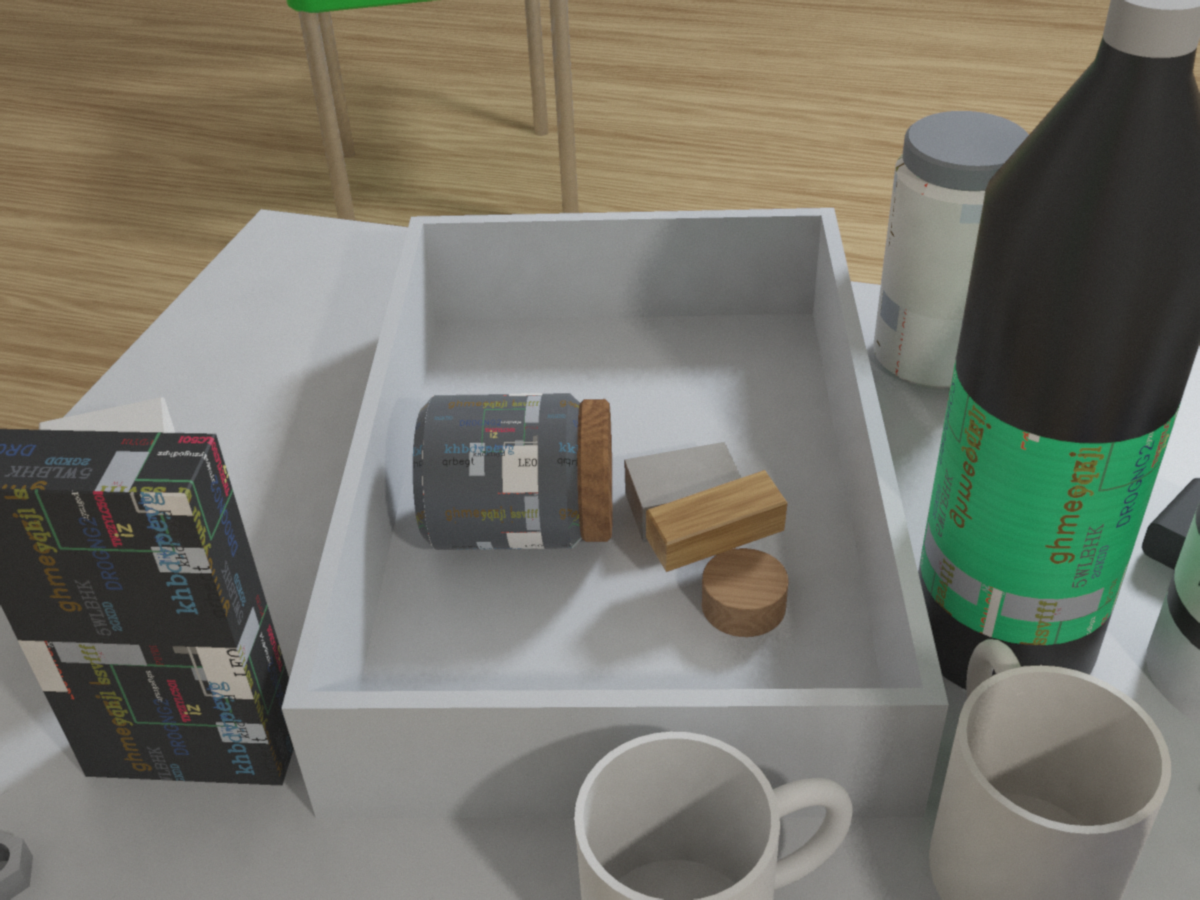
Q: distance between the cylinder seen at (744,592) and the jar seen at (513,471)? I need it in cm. 12.5
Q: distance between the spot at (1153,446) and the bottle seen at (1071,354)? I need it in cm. 6.5
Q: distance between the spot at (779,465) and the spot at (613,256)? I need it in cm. 18.0
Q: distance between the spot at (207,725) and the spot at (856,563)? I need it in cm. 32.2
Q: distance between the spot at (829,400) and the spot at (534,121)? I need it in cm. 187.9
